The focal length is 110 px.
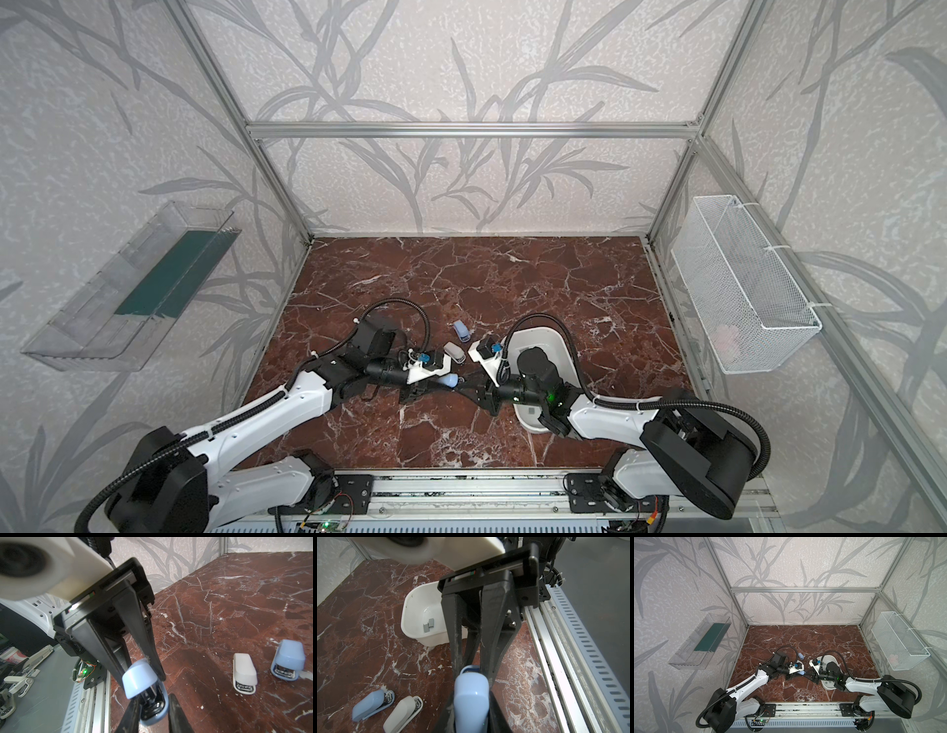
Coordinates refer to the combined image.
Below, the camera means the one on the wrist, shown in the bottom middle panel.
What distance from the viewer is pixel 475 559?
9.2cm

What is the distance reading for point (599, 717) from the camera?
185mm

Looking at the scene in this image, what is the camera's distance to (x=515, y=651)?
0.256m

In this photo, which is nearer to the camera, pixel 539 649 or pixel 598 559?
pixel 539 649

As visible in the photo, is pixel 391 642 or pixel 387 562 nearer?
pixel 391 642

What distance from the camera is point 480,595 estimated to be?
0.093 meters

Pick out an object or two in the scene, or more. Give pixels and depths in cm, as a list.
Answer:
- glossy pale-blue stapler (471, 698): 6.8 cm

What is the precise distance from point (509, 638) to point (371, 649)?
1.155 ft

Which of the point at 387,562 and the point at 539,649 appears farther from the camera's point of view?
the point at 387,562

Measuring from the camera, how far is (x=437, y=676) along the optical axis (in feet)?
0.787

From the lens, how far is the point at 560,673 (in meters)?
0.225

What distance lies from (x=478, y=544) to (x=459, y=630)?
0.063m

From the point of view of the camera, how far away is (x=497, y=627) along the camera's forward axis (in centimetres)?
8.2

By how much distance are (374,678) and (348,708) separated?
0.061 m

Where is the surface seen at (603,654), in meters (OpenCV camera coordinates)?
(0.281, 0.040, 0.236)

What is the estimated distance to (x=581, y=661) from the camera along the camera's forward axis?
232mm

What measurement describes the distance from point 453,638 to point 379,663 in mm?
273

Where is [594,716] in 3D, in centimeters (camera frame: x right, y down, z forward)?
(20.7, 13.0, 18.7)
